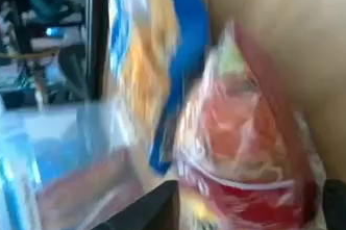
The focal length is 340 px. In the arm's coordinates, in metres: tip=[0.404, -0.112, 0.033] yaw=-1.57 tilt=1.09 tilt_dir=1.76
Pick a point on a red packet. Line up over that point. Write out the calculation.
Red packet: pixel (251, 204)
Going straight down, the gripper lands at: (267, 188)
Error right in the image ~ -0.002 m
Error up in the image ~ -0.008 m
Image right, in the arm's axes = (cos(yaw), sin(yaw)) = (cos(-1.57), sin(-1.57)) = (0.001, -1.000)
Image up, in the arm's axes = (-sin(yaw), cos(yaw)) = (1.000, 0.001)
Move = error right * image right + error up * image up = -0.002 * (0.001, -1.000) + (-0.008) * (1.000, 0.001) = (-0.008, 0.002) m
Goal = tip + move = (0.404, -0.112) + (-0.008, 0.002) = (0.396, -0.110) m
Length of the move = sqrt((-0.008)**2 + 0.002**2) = 0.008 m
Lined up already (within 0.02 m)? 0.008 < 0.02, so yes
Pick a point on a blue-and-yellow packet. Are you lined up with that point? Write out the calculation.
Blue-and-yellow packet: pixel (153, 59)
Going straight down, the gripper lands at: (267, 188)
Error right in the image ~ -0.106 m
Error up in the image ~ 0.013 m
Image right, in the arm's axes = (cos(yaw), sin(yaw)) = (cos(-1.57), sin(-1.57)) = (0.001, -1.000)
Image up, in the arm's axes = (-sin(yaw), cos(yaw)) = (1.000, 0.001)
Move = error right * image right + error up * image up = -0.106 * (0.001, -1.000) + 0.013 * (1.000, 0.001) = (0.013, 0.106) m
Goal = tip + move = (0.404, -0.112) + (0.013, 0.106) = (0.417, -0.006) m
Length of the move = sqrt(0.013**2 + 0.106**2) = 0.107 m
Lined up (within 0.02 m)? 0.107 >= 0.02, so no
